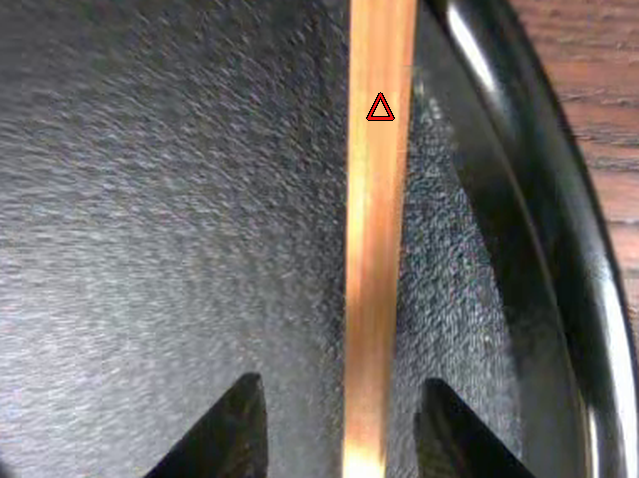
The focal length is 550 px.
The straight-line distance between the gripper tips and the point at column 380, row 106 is 5.3 centimeters.
